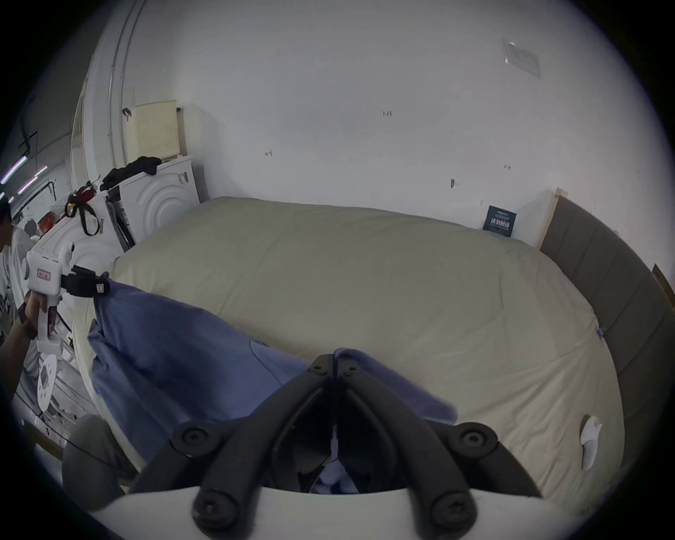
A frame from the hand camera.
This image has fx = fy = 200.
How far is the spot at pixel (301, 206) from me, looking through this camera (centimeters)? about 93.3cm
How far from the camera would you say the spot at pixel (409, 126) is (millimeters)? about 703mm
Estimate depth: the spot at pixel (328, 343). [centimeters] about 34.4cm
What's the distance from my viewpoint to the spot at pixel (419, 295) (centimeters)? about 44.0cm
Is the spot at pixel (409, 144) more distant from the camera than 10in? yes
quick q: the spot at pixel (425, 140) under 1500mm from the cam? yes
